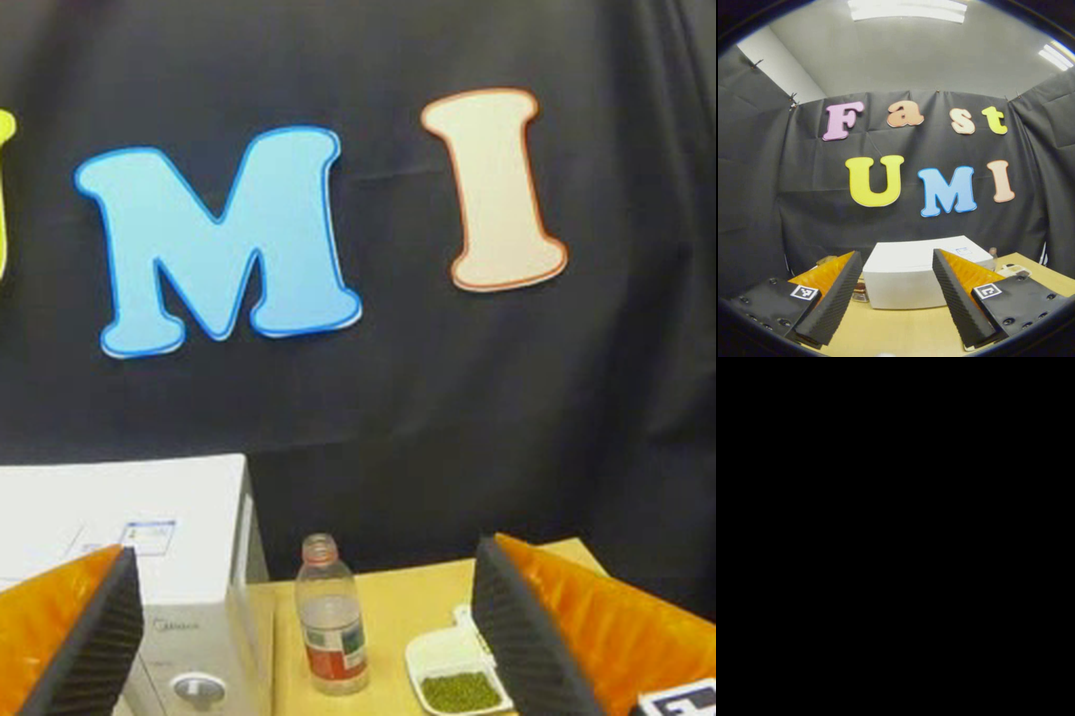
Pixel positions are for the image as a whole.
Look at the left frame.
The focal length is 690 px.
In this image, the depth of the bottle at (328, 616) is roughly 58.2 centimeters.
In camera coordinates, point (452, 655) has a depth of 64.5 centimeters.
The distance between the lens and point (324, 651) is 59.3 centimeters.
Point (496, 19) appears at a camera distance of 83.0 centimeters.
